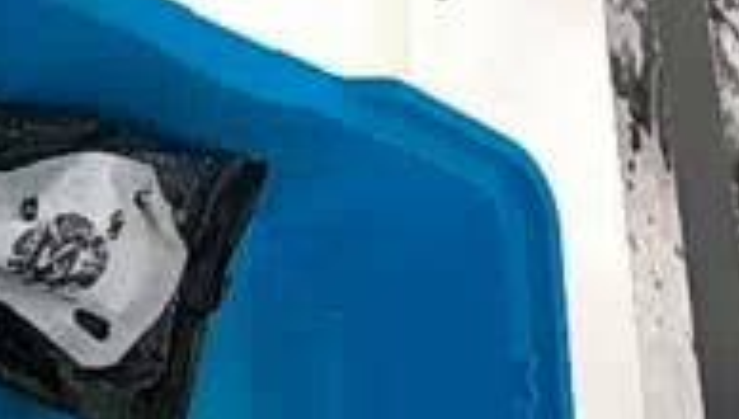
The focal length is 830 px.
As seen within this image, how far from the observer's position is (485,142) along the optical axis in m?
0.249

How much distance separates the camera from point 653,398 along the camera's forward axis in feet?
5.936

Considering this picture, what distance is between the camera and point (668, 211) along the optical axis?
6.762 feet

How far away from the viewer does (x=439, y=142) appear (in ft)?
0.797

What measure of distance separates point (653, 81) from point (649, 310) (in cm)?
61.2

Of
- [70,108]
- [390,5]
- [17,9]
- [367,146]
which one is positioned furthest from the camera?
[390,5]

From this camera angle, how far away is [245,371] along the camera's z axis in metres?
0.257

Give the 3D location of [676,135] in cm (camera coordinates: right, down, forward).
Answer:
(74.7, -18.6, 218.1)

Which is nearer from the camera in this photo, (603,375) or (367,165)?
(367,165)

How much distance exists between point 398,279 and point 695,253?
6.466ft

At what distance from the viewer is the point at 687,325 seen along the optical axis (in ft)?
6.505

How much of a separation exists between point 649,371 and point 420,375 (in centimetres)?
168.5

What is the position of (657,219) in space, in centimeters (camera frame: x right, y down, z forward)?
(64.8, 2.1, 201.3)

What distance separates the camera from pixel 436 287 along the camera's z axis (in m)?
0.267

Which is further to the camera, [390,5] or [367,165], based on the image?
[390,5]

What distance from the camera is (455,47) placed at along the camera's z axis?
1.201 ft

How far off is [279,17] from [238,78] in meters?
0.108

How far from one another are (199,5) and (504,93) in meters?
0.158

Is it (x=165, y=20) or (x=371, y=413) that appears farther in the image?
(x=371, y=413)

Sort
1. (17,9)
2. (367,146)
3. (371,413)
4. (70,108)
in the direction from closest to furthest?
(17,9) → (70,108) → (367,146) → (371,413)

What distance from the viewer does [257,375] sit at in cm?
26.0

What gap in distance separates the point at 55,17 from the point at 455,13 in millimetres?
228

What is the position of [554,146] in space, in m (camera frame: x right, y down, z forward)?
(0.083, -0.029, 0.396)
